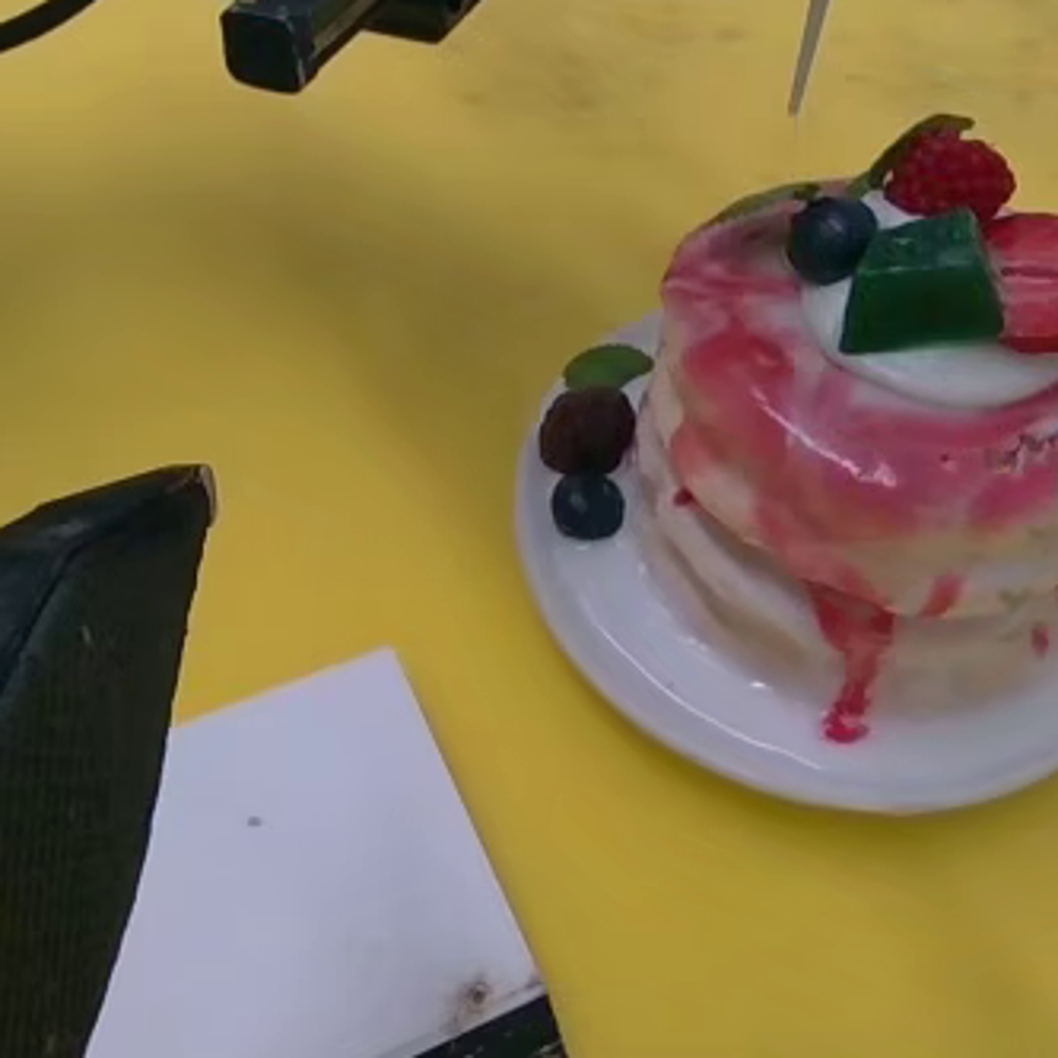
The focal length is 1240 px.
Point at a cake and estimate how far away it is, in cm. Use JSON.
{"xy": [891, 357], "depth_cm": 19.3}
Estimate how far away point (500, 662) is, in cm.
23.8
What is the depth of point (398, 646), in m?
0.239
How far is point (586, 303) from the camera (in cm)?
30.5
